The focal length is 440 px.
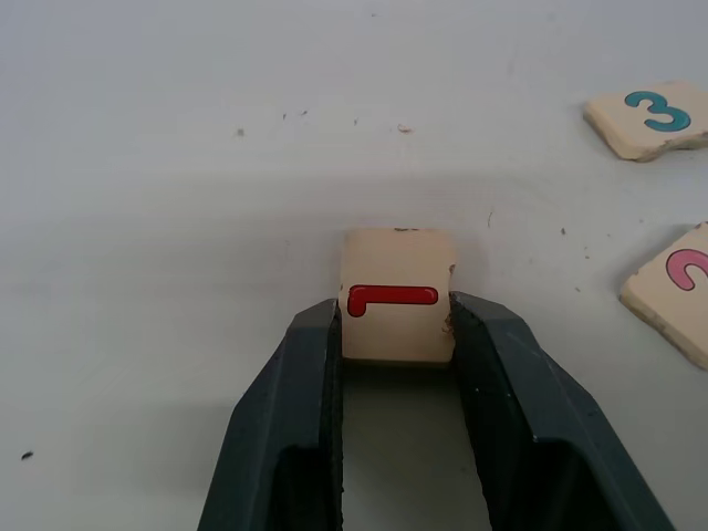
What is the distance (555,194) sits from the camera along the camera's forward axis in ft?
0.404

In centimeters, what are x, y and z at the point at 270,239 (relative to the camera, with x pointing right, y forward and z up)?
(-2.3, 11.9, 0.7)

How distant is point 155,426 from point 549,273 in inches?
3.85

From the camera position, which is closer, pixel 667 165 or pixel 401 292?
pixel 401 292

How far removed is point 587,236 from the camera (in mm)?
115

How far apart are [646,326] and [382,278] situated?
0.204ft

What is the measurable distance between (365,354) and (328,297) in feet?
0.072

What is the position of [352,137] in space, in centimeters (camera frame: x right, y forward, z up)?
(-0.1, 14.0, 4.1)

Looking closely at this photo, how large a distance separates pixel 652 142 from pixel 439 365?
0.096 meters

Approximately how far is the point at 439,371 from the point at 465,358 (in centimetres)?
1.1

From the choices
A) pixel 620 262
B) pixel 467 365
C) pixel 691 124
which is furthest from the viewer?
pixel 691 124

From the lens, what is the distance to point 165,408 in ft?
0.307

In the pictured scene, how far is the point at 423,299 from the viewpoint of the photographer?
0.096 meters

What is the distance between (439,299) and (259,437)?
50 millimetres

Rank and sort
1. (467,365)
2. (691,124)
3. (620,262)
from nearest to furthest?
(467,365) → (620,262) → (691,124)

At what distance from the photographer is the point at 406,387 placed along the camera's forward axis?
3.71 inches

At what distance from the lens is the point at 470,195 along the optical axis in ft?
0.408

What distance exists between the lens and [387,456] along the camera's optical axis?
87 millimetres

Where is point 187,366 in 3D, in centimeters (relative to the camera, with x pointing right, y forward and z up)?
(-3.8, 9.9, -2.3)

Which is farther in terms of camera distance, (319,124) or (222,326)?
(319,124)

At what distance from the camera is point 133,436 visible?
9.1 cm

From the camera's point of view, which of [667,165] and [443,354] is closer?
[443,354]

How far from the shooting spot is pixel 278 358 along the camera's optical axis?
0.240ft
